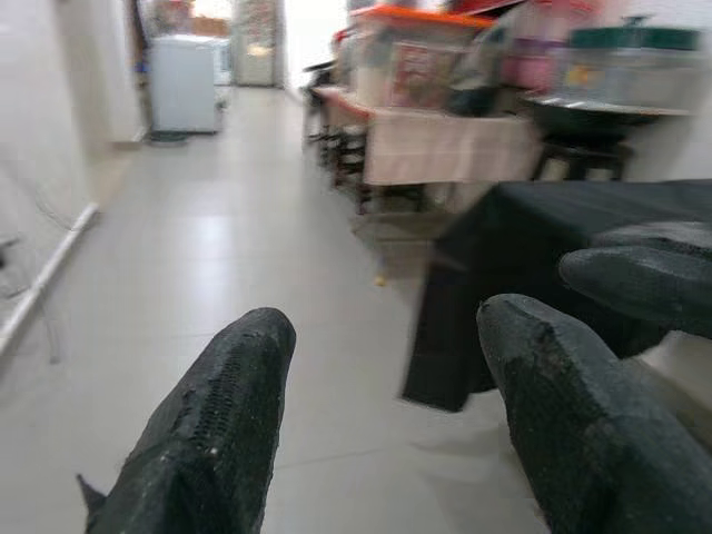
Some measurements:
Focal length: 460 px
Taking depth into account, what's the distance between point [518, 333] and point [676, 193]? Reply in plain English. 96.2 centimetres
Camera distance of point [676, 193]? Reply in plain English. It's roughly 84.8 centimetres from the lens.
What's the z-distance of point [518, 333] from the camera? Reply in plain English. It's about 8.4 centimetres away.
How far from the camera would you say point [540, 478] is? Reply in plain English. Looks like 7.1 centimetres.
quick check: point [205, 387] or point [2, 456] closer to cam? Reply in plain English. It looks like point [205, 387] is nearer.
